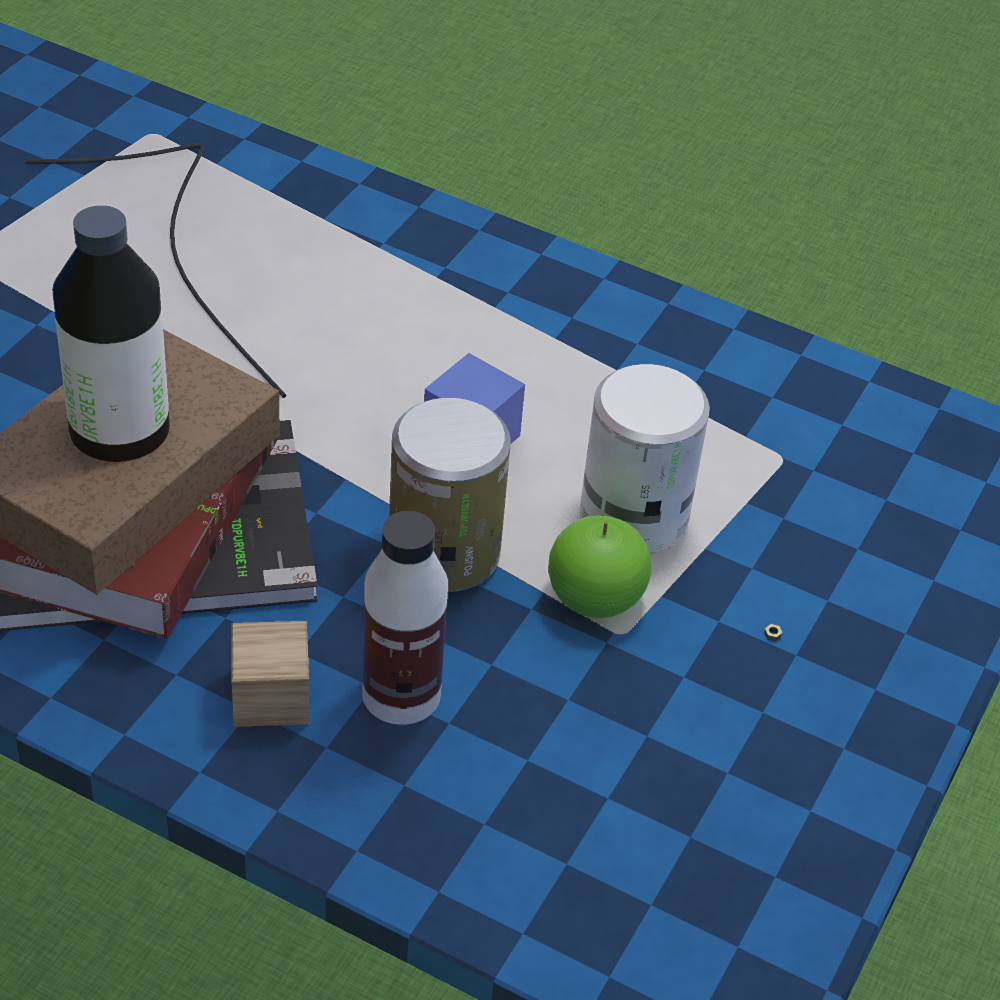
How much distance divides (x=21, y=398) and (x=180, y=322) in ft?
0.438

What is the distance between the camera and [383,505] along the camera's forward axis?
1.373 m

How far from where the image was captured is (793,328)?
1.529 m

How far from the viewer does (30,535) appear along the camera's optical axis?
48.81 inches

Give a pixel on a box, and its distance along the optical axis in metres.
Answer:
[138, 496], 1.239 metres

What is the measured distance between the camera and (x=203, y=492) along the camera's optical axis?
4.232 feet

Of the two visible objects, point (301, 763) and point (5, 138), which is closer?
point (301, 763)

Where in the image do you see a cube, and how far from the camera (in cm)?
[270,673], 120.7 cm

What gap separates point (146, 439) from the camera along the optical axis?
4.119ft

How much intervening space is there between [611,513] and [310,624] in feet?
0.684

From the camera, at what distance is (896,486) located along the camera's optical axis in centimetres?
141.7

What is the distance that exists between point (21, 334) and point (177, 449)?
26.2 cm

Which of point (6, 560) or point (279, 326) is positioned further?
point (279, 326)

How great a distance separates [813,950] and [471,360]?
47.6cm

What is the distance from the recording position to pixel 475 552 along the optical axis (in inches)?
51.03

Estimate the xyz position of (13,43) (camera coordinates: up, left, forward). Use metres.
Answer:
(0.386, 0.411, 1.725)

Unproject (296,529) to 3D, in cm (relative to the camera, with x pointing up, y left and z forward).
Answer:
(-1.9, 13.3, 133.1)

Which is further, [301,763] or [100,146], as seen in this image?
[100,146]

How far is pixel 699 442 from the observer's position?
1.299m
